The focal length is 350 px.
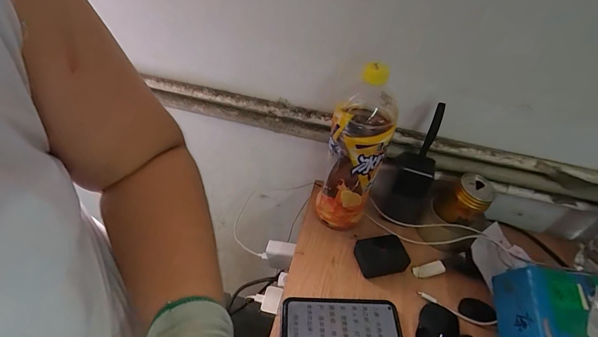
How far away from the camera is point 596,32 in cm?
42.7

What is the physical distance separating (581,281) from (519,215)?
253 mm

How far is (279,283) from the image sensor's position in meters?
0.611

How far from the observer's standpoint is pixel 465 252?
0.559 meters

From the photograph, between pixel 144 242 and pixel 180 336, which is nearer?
pixel 180 336

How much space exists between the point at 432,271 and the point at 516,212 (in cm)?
23.6

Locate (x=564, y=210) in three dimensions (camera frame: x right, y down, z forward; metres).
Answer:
(0.490, 0.078, 0.628)

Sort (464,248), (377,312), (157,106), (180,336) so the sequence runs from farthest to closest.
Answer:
1. (464,248)
2. (377,312)
3. (157,106)
4. (180,336)

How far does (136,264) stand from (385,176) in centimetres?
46.0

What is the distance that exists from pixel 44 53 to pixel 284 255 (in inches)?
18.58

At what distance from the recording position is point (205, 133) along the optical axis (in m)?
0.646

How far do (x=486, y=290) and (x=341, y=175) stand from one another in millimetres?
290

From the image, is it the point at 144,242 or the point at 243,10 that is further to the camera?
the point at 243,10

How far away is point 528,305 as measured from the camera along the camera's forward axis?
403 millimetres

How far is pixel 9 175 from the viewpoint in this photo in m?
0.188

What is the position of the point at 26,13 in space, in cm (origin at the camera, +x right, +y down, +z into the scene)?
(-15.6, -8.8, 20.2)

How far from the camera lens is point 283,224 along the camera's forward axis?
804 mm

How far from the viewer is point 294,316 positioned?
47.2cm

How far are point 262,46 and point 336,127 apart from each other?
158mm

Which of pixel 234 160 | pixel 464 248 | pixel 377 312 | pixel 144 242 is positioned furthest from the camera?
pixel 234 160

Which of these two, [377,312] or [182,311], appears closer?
[182,311]

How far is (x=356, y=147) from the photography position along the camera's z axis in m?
0.463

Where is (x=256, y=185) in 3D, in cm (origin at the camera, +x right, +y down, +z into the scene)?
(-8.7, 3.5, 71.1)
